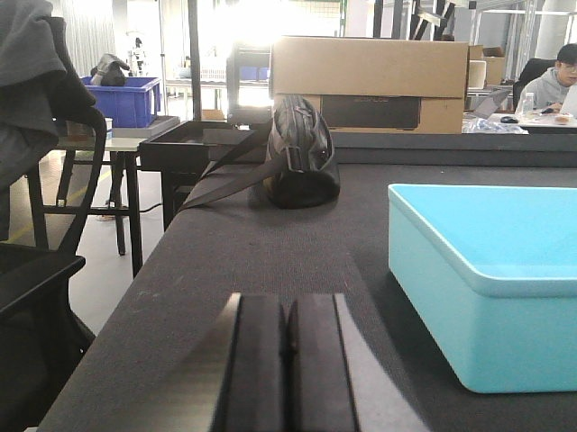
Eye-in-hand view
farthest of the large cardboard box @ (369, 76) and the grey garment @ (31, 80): large cardboard box
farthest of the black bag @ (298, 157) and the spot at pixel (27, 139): spot at pixel (27, 139)
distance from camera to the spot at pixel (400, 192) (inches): 20
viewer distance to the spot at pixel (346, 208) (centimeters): 75
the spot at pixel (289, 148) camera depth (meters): 0.70
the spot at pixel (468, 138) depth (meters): 1.06
